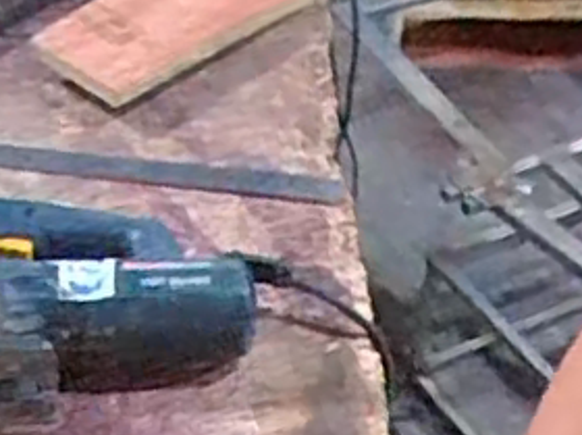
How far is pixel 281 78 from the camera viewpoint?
3.417ft

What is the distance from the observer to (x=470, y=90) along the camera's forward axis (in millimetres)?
2221

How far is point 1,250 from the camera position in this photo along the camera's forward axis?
0.803 metres

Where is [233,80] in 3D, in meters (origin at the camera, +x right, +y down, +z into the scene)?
(-0.050, -0.118, 1.033)

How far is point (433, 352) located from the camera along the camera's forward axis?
1.809 m

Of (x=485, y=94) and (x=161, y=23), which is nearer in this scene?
(x=161, y=23)

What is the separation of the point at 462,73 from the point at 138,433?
1.570 meters

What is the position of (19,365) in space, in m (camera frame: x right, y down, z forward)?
(-0.166, 0.090, 0.712)

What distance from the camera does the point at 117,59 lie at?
100.0cm

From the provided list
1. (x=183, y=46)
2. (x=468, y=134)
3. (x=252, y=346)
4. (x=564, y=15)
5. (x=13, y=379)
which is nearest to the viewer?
(x=13, y=379)

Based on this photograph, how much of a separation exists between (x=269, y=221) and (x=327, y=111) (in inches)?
5.37

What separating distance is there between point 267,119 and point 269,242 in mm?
144

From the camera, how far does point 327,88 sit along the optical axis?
1030mm

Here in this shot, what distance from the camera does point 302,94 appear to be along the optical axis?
3.347ft

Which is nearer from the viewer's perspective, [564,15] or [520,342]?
[520,342]

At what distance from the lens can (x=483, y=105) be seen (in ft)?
7.328

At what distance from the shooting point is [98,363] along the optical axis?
2.532ft

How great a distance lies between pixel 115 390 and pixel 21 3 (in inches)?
18.17

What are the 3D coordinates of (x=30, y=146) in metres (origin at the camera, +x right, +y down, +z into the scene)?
(-0.215, -0.059, 0.968)

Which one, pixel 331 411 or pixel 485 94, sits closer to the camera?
pixel 331 411

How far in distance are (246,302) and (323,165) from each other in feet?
0.687

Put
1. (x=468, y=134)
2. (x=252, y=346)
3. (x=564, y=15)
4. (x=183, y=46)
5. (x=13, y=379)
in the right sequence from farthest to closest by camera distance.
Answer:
1. (x=564, y=15)
2. (x=468, y=134)
3. (x=183, y=46)
4. (x=252, y=346)
5. (x=13, y=379)

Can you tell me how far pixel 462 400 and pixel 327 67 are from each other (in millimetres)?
800
